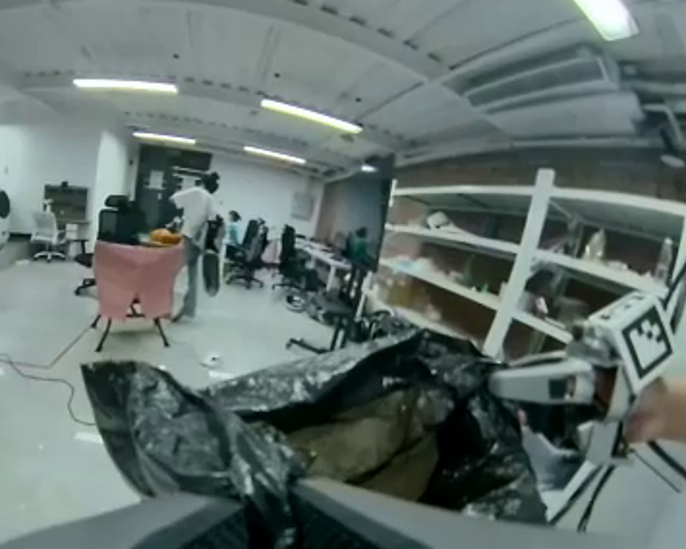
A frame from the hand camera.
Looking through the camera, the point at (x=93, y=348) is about five feet away.
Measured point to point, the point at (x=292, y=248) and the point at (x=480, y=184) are eleven feet apart.
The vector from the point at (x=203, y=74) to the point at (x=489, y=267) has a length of thirteen feet.
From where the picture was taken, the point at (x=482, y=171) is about eleven feet away.
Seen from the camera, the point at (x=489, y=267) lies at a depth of ten feet.
